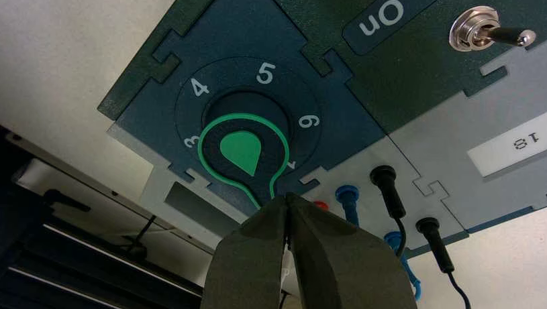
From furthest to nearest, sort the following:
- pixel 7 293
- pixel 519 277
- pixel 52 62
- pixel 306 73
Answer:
pixel 519 277
pixel 7 293
pixel 52 62
pixel 306 73

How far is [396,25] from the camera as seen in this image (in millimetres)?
110

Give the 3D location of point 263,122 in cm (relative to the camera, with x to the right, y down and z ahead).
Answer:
(-0.4, -1.3, 11.7)

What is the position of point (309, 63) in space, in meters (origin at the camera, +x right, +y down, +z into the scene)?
(0.015, -0.039, 0.121)

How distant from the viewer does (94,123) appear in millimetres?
252

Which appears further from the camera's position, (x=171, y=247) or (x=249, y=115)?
(x=171, y=247)

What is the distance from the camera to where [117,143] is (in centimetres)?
26.6

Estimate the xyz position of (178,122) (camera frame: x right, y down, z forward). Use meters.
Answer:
(-0.048, -0.016, 0.143)

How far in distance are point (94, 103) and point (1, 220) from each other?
17.0cm

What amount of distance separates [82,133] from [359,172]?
24.9 cm

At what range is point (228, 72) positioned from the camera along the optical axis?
0.125 metres

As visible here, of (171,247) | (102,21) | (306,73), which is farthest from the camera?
(171,247)

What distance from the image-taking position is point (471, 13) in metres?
0.105

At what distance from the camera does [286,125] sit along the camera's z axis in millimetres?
136

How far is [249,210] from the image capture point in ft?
0.598

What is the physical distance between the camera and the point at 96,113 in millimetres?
246

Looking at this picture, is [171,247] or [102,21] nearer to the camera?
[102,21]

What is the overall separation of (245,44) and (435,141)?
10.4 centimetres

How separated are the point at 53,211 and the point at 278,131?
33.5 centimetres

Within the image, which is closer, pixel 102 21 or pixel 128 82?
pixel 128 82

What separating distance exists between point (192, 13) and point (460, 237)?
0.206 meters

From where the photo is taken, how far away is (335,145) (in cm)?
14.8

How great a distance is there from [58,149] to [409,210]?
31.3 centimetres
